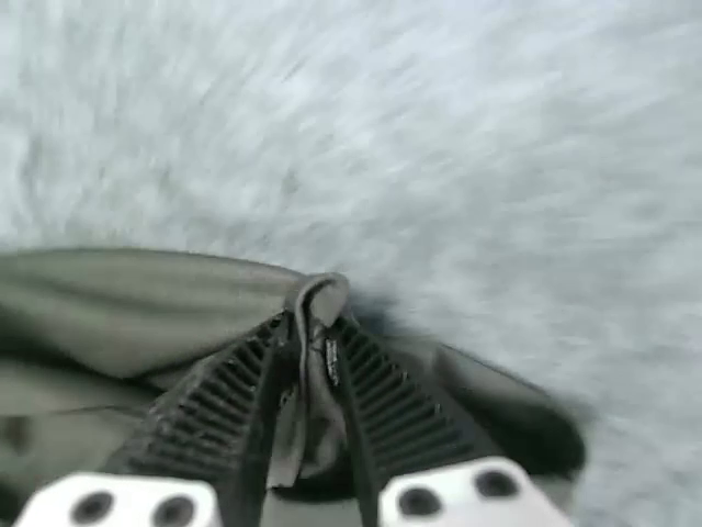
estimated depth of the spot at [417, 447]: 9 cm
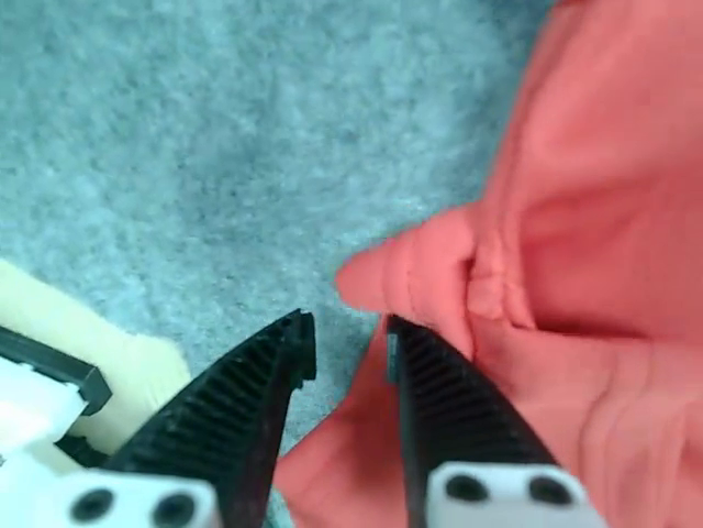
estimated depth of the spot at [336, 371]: 14 cm
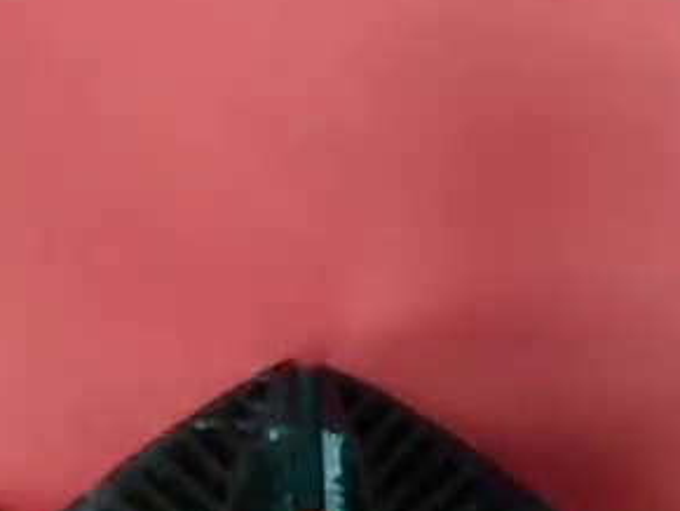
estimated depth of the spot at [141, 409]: 15 cm
